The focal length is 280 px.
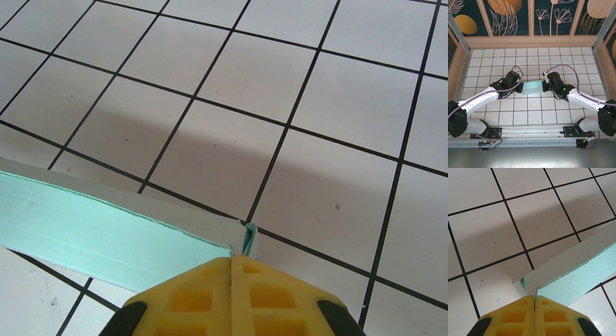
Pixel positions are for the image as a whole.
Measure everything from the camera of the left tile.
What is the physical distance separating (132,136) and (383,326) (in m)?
0.259

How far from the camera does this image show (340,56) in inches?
11.15

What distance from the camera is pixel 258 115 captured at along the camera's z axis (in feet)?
0.875

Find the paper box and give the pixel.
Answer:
[105,231]

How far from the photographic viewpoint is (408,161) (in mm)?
232

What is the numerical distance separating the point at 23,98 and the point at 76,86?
2.47 inches

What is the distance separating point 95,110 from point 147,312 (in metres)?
0.279

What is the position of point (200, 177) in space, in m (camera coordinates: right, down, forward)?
(-0.021, 0.006, 0.248)

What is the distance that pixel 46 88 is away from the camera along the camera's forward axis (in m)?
0.313

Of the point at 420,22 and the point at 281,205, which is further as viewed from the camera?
the point at 420,22

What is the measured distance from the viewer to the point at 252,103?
0.273 metres

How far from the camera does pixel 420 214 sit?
0.703 feet

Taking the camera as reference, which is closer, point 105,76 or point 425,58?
point 425,58

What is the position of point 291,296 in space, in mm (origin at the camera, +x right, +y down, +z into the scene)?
(16, 31, 67)

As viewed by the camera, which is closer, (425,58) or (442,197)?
(442,197)

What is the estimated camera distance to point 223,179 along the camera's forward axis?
0.803 feet

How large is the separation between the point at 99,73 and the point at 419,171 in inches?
13.17

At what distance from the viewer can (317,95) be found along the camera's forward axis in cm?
26.8
